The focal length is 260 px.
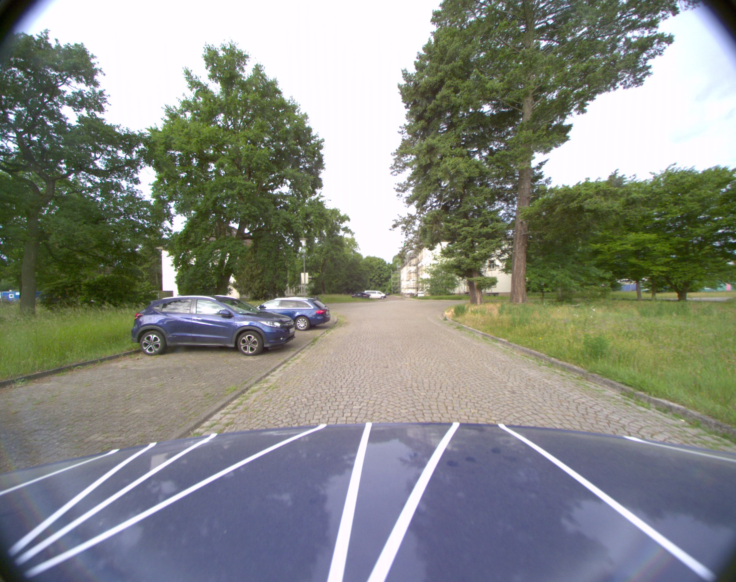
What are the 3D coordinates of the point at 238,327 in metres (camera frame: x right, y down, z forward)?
(-3.43, 0.89, 6.75)

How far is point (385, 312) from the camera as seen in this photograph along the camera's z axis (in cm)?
2097

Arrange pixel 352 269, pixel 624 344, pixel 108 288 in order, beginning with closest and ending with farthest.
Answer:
pixel 624 344 < pixel 108 288 < pixel 352 269

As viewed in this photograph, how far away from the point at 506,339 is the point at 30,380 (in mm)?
11341

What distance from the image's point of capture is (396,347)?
25.7 feet

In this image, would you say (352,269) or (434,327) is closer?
(434,327)

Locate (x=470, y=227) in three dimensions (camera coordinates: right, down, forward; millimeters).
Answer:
(7161, -4713, 18267)

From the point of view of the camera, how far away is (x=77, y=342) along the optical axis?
21.4ft

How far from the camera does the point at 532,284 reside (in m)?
16.9

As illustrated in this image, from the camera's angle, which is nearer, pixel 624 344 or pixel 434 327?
pixel 624 344

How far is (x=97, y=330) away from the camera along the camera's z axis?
768 cm

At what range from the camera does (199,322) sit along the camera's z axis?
22.2ft

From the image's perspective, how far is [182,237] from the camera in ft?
90.0

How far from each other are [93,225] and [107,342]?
48.3 ft

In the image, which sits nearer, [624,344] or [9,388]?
[9,388]

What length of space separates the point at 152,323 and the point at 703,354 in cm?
1275

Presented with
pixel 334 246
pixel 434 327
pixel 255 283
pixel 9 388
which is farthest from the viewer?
pixel 334 246

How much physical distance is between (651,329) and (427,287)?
42.5m

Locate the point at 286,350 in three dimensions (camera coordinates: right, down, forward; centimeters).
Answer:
(-259, 177, 808)

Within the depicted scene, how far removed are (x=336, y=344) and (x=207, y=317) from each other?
166 inches

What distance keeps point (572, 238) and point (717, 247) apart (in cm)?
1649

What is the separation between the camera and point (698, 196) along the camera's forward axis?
60.0ft

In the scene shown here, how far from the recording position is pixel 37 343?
6.09m
